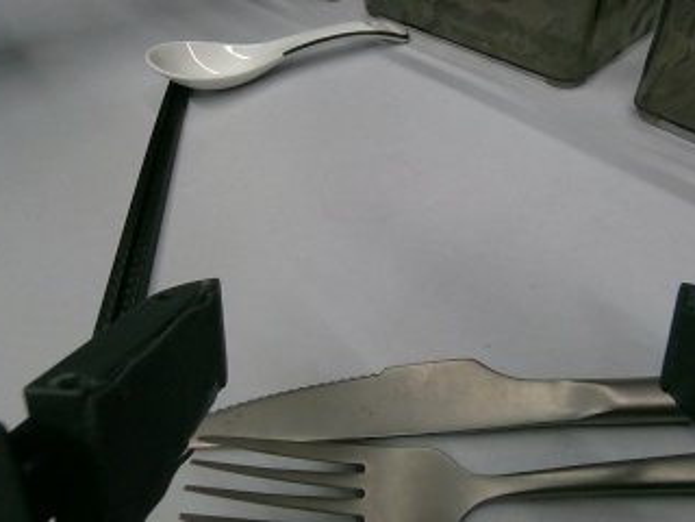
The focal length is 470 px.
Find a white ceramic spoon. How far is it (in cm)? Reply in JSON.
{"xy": [207, 66], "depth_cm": 24.7}
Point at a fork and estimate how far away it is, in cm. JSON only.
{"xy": [409, 483], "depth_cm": 11.4}
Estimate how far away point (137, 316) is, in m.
0.072
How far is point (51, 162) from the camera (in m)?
0.230
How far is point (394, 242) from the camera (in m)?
0.166
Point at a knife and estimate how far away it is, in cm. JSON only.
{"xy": [441, 396], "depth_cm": 12.7}
